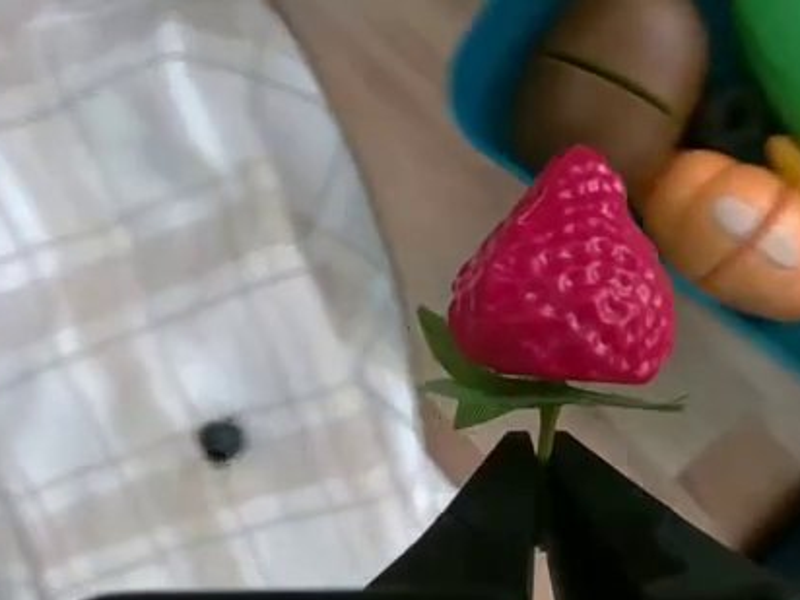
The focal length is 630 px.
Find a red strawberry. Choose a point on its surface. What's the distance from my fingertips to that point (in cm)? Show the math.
Where the fingertips would meet: at (545, 458), depth ≈ 10.9 cm
Red strawberry: at (560, 303), depth ≈ 8.5 cm
Forward = object depth - fingertip depth = 8.5 - 10.9 = -2.4 cm
Right of the fingertips ≈ 0.0 cm
Down from the fingertips ≈ -2.5 cm
Total distance = √(forward² + right² + down²) = √((-2.4)² + 0.0² + (-2.5)²) = 3.5 cm
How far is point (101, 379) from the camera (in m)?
0.215
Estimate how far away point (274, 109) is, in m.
0.213
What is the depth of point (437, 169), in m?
0.224
